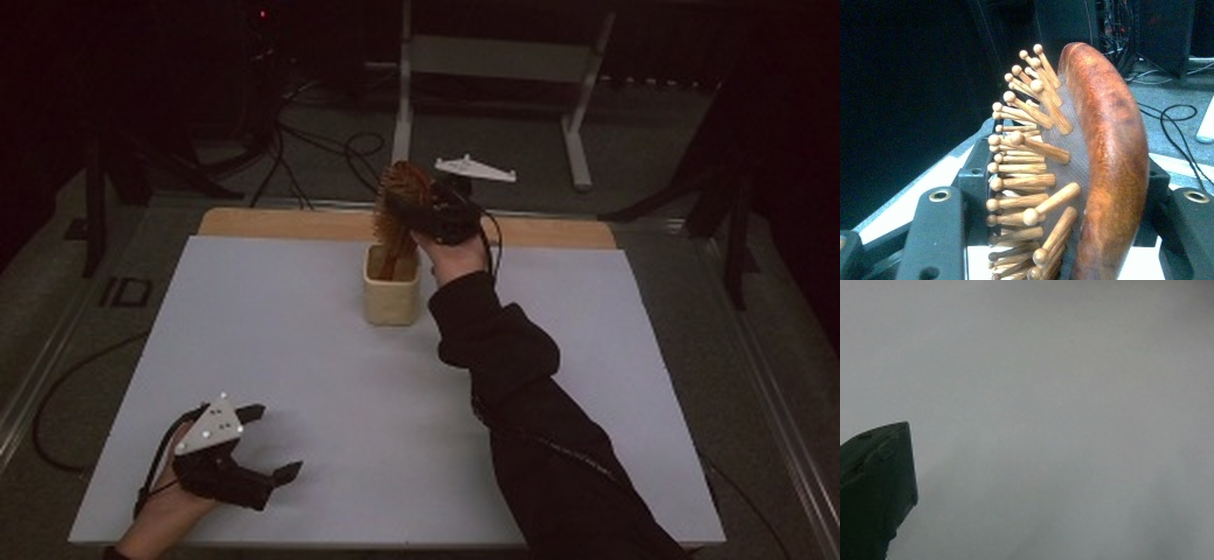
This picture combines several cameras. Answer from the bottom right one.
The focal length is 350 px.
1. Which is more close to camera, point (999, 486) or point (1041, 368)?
point (999, 486)
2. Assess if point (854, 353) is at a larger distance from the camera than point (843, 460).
Yes
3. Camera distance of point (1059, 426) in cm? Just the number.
17.3
